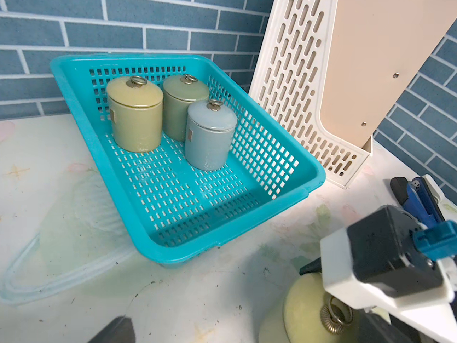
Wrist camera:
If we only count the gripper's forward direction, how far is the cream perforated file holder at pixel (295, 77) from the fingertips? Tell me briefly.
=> It's 38.0 centimeters.
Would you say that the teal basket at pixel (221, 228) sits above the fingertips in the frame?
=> Yep.
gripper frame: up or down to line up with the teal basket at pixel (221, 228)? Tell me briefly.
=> Go down.
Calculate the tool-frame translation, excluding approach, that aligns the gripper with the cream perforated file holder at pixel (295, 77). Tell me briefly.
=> About 8.6 centimeters to the right and 5.5 centimeters up.
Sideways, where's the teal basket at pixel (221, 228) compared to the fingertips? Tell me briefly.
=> 2.4 centimeters to the left, roughly.
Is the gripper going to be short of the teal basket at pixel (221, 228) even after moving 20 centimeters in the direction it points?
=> Nope.
